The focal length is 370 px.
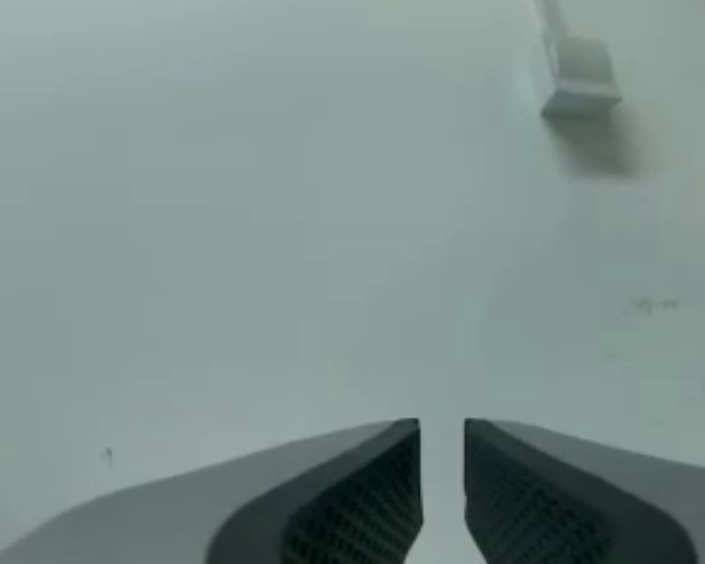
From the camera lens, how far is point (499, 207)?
0.324 meters

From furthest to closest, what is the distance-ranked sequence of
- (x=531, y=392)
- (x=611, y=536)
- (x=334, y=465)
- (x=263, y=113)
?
(x=263, y=113) → (x=531, y=392) → (x=334, y=465) → (x=611, y=536)

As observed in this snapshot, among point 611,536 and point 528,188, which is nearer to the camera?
point 611,536

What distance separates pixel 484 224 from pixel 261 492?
0.303m

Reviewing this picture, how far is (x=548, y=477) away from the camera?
0.069m

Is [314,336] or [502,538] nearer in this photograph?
[502,538]

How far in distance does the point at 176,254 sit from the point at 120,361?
113mm

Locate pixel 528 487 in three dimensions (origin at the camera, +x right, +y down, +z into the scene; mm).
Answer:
(39, 51, 76)

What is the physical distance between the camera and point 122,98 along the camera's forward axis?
1.181ft

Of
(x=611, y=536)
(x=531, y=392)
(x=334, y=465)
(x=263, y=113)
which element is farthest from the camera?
(x=263, y=113)

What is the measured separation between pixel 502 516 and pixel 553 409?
262 mm

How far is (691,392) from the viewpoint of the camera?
290 millimetres

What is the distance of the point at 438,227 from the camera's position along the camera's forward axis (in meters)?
0.326

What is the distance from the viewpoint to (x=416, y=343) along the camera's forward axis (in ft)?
1.040

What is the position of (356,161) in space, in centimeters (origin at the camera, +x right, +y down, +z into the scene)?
(0.1, -11.3, 33.6)

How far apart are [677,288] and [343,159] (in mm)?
385

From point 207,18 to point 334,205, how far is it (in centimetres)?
28.0

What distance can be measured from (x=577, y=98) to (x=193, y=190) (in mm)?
390

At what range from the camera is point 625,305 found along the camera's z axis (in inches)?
12.04

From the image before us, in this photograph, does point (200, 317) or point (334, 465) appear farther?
point (200, 317)

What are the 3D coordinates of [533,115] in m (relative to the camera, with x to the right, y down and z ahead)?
(0.186, -0.178, 0.330)

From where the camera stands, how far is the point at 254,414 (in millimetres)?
320

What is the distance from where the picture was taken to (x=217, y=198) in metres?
0.341
